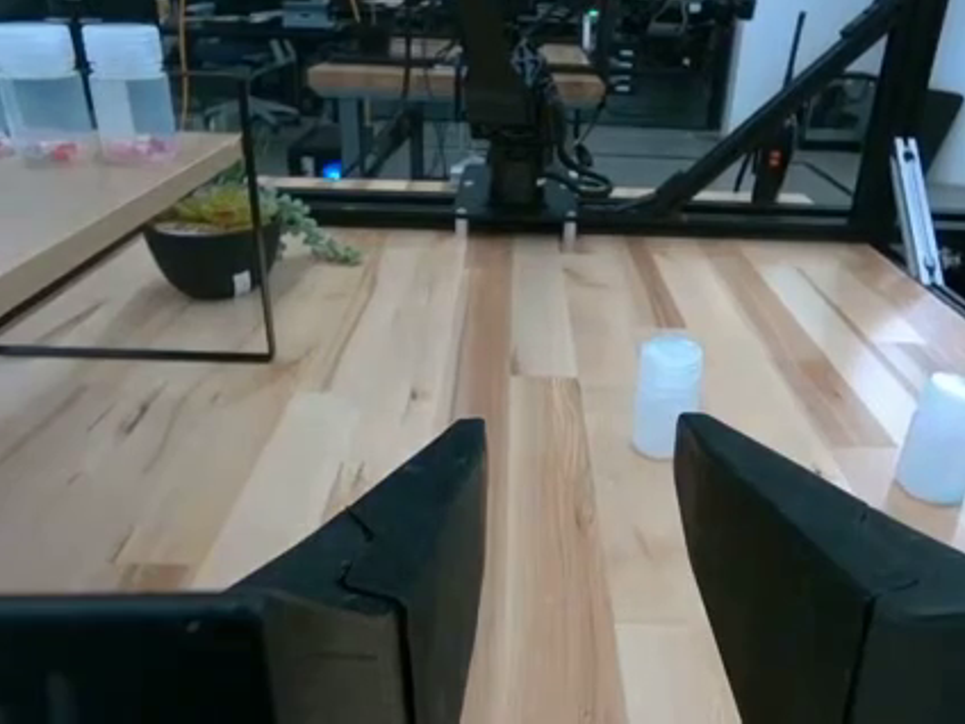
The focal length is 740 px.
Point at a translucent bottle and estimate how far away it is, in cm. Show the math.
Pixel: (128, 83)
Edge pixels: (94, 98), (168, 86)
Size in pixels = √((168 − 94)² + (98 − 86)²) = 75 px
True size ≈ 3.5 cm
Distance = focal length × true size / size in pixels = 740 × 3.5 / 75 = 34.5 cm
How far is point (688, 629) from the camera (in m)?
0.298
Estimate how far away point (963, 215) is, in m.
0.796
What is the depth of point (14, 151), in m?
0.367
